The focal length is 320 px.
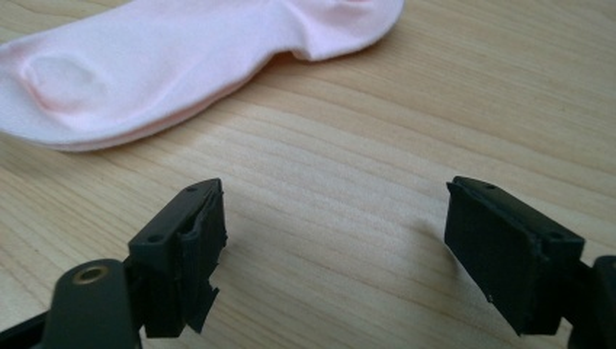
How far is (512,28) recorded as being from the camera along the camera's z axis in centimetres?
16.0

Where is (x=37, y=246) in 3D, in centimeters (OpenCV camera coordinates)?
(-9.2, 2.5, 10.7)

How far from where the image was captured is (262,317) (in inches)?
3.81

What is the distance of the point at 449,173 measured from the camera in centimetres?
12.0

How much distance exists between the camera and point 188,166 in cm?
12.1

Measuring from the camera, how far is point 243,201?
11.5 centimetres

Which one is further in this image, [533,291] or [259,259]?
[259,259]

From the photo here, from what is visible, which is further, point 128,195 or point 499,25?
point 499,25

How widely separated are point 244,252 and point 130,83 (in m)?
0.086

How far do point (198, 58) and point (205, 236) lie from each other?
0.297 feet

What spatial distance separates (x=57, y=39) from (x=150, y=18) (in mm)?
41

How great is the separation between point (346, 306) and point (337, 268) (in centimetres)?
1.2

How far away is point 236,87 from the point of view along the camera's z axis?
0.434 feet

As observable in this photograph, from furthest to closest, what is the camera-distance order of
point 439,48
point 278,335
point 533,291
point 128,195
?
point 439,48 > point 128,195 > point 278,335 > point 533,291

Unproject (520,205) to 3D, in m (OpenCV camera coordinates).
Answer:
(0.048, 0.007, 0.071)

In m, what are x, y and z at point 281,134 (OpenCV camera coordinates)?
(-0.011, -0.016, 0.128)

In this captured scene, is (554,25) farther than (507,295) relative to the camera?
Yes

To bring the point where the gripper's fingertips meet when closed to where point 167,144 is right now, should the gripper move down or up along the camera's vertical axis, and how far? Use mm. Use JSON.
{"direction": "up", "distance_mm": 18}

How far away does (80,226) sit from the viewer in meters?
0.110

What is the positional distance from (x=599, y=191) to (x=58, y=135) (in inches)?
7.93

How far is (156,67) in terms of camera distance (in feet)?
0.437

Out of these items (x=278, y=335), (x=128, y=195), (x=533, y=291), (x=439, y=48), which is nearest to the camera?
(x=533, y=291)

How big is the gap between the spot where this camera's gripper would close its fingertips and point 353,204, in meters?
0.009

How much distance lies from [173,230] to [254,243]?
0.046 meters

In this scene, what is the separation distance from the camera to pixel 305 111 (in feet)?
0.440

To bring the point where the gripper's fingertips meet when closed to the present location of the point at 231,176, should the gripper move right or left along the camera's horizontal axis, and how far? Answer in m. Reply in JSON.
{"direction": "left", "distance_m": 0.037}

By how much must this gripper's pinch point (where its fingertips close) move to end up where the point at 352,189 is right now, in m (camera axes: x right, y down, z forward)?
(0.008, -0.001, 0.005)
